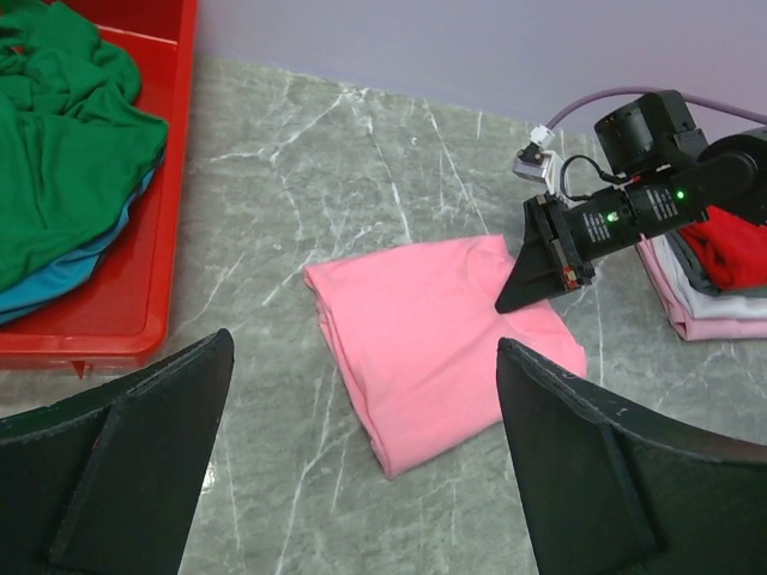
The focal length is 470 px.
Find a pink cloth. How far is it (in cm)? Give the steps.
Position in the image: (411, 324)
Edge pixels: (402, 247), (490, 424)
Span in the image = √((490 − 402)² + (424 − 247)²) = 198 px
Physical span ≈ 20.2 cm
Depth = focal length × physical span / span in the image = 470 × 20.2 / 198 = 47.9 cm
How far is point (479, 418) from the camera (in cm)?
42.3
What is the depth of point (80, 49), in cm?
46.5
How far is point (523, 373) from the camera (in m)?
0.12
